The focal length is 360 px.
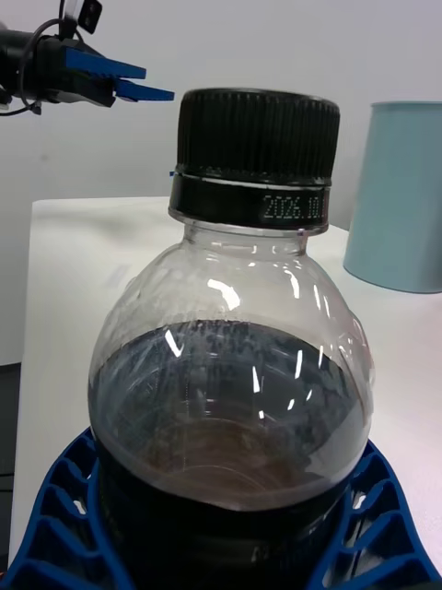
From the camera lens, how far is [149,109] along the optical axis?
4.459 ft

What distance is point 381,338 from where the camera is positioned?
35.6 centimetres

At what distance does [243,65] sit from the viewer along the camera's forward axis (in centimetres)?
142.5

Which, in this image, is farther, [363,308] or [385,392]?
[363,308]

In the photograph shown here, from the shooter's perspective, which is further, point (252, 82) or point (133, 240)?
point (252, 82)

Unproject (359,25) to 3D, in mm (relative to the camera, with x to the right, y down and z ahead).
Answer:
(618, -1181, 1548)

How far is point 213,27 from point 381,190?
1.255 meters

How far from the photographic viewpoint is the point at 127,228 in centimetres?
66.8

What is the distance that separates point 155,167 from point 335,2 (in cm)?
100.6

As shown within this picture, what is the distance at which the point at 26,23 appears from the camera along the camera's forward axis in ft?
3.527

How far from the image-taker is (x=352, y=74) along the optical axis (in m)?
1.628

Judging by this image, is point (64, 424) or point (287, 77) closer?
point (64, 424)

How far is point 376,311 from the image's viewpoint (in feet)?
1.356

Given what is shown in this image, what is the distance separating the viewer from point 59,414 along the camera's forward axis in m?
0.238

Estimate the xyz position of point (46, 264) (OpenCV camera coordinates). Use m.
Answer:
(-0.229, -0.045, 0.484)

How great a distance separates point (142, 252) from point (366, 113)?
167.6cm

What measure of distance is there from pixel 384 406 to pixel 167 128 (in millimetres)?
1404

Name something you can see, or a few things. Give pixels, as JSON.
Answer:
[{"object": "PET bottle", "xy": [234, 369]}, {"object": "black screw cap", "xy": [256, 152]}]
